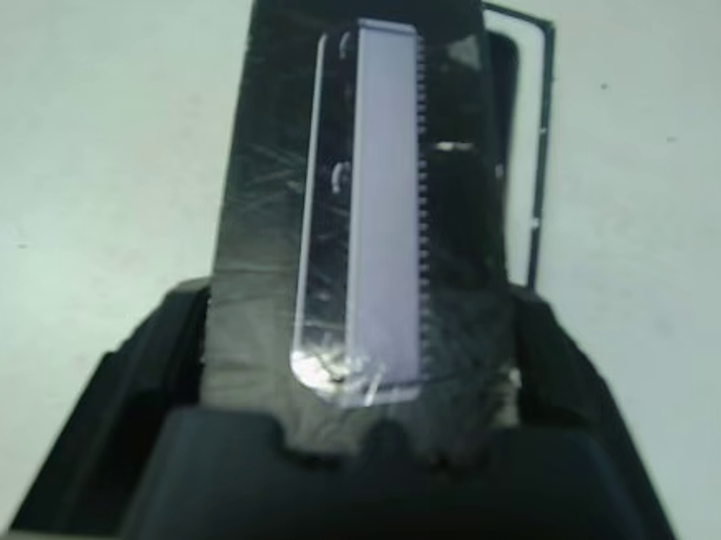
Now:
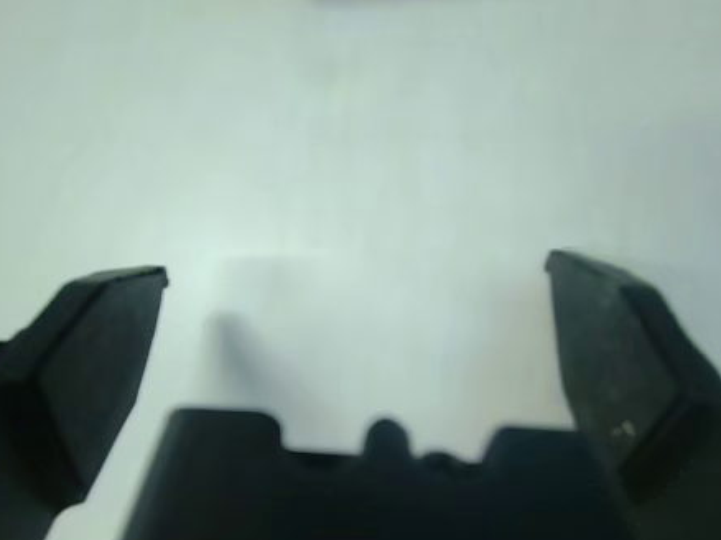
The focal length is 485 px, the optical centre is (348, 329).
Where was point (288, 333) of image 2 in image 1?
out of view
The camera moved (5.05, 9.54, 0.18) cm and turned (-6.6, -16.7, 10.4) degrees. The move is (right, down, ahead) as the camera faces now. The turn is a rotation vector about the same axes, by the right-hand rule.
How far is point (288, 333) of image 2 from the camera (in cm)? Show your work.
Match in image 1: out of view, so can't triangulate
Depth by eye ≈ 12.5 cm
